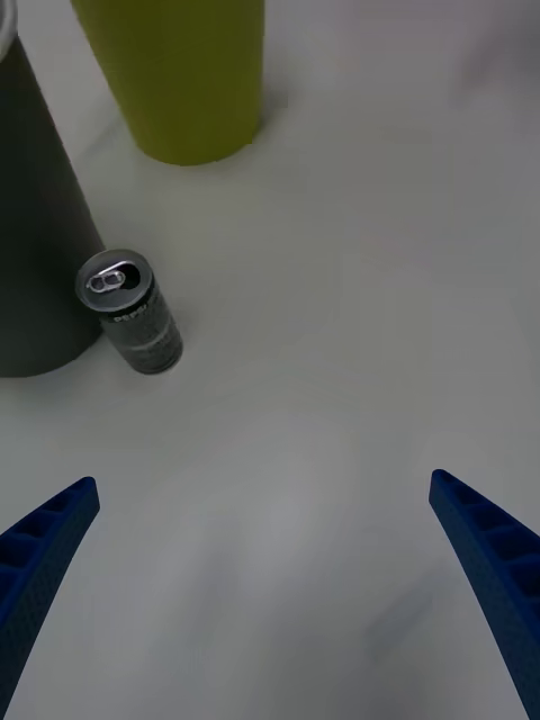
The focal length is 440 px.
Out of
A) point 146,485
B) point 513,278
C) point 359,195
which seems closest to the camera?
point 146,485

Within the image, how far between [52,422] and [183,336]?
13.2 cm

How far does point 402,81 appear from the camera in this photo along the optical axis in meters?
0.54

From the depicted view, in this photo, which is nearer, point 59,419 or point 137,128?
point 59,419

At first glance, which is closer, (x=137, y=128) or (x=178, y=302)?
(x=178, y=302)

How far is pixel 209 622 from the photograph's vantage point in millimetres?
301

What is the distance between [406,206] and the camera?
453 mm

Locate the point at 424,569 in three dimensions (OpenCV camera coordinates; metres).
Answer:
(0.110, 0.146, 0.309)

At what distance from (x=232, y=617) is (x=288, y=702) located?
61 mm

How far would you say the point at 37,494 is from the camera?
345 mm

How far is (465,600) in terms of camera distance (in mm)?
300

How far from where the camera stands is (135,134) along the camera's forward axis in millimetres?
488

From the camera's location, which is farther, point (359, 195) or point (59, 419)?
point (359, 195)

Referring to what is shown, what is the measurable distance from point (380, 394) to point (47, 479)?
0.911ft

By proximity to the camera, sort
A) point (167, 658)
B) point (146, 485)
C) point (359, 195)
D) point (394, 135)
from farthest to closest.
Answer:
point (394, 135), point (359, 195), point (146, 485), point (167, 658)

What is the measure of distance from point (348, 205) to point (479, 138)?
0.18 metres

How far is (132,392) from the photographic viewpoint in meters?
0.38

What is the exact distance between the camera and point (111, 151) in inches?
20.06

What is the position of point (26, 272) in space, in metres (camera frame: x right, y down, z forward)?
(-0.161, -0.059, 0.292)

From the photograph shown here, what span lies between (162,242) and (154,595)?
320 mm

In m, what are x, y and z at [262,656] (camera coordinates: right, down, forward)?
(-0.004, 0.196, 0.292)

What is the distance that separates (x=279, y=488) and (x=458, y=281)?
25.1 cm

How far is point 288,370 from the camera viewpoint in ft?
1.25
